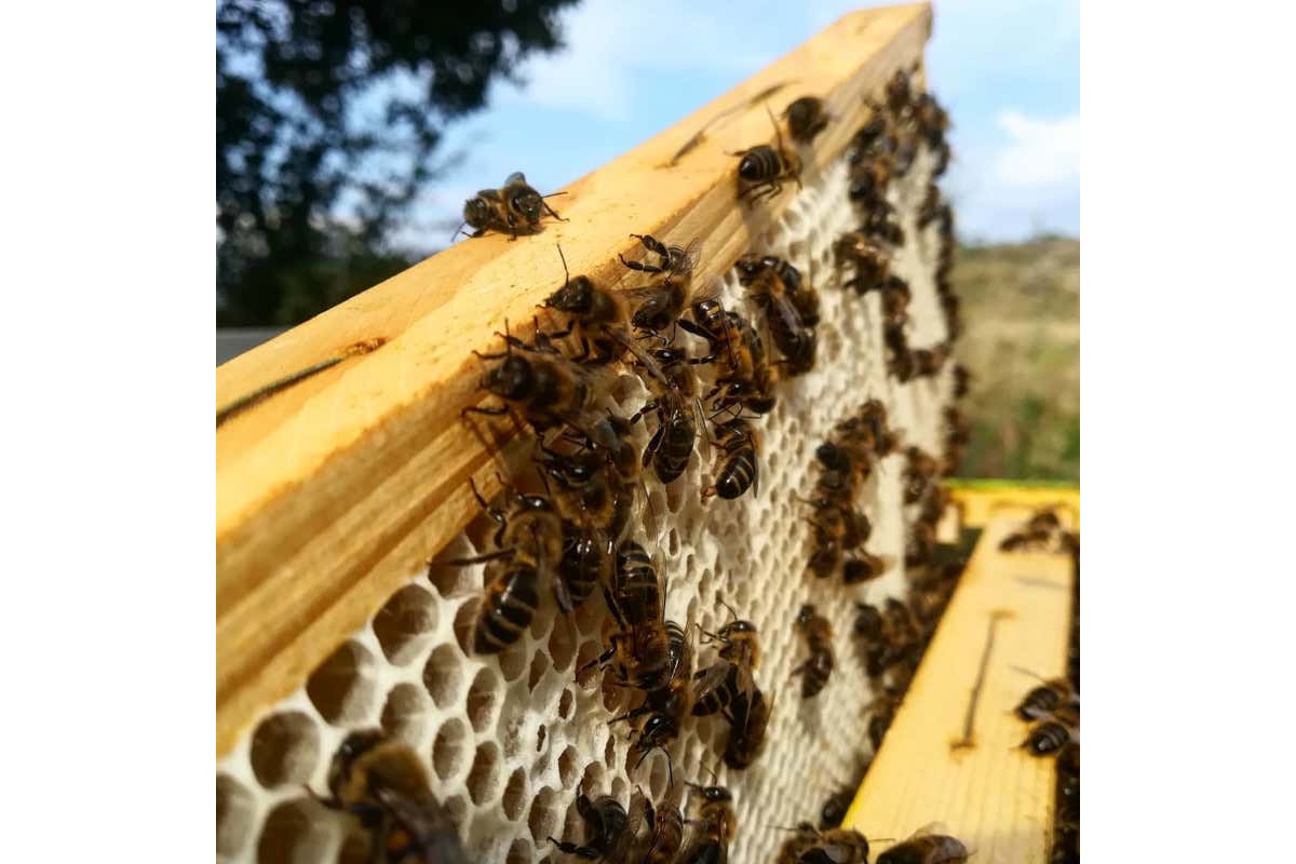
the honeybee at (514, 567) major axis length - 1.2 cm
